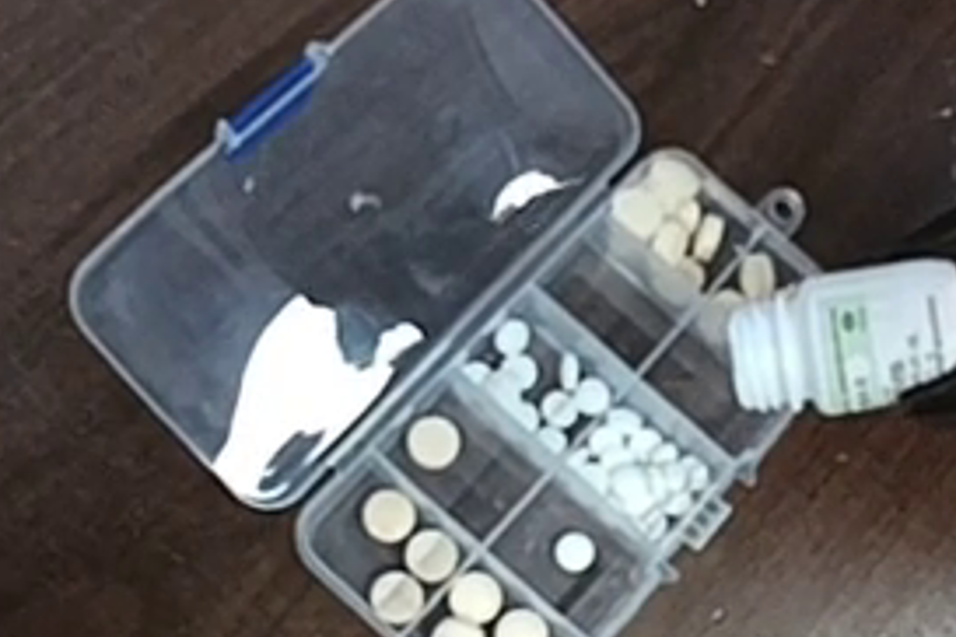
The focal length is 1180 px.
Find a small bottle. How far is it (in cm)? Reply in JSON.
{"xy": [849, 341], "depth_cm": 22.8}
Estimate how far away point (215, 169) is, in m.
0.262
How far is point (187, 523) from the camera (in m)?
0.243
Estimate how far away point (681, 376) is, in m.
0.272
